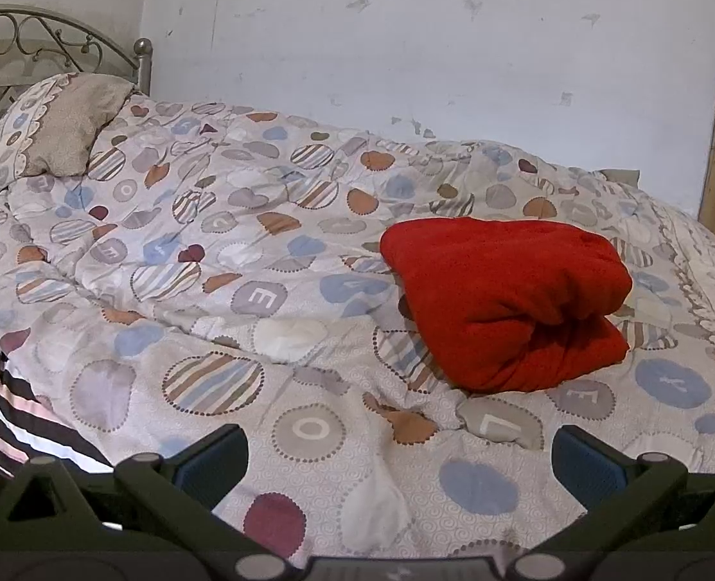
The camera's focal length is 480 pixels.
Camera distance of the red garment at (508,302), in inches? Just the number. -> 12.2
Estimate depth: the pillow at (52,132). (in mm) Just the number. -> 748
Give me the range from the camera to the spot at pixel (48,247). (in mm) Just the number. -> 624
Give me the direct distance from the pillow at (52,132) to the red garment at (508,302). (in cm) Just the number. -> 88.3
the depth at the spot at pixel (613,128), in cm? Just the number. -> 145.2
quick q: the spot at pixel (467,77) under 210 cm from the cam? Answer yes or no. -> yes
